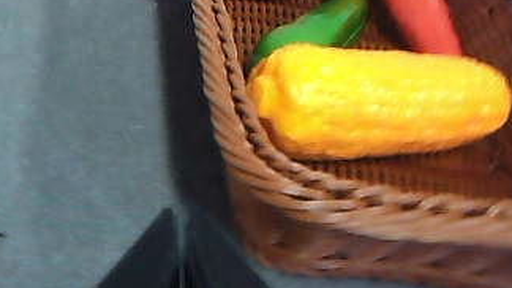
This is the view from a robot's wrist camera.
From the wrist camera's view, if the gripper slides left, is it moving toward or away from the yellow-orange corn? Answer: away from
Were the yellow-orange corn moved across to the gripper's other side, would it appear left of the gripper in the image? Answer: yes
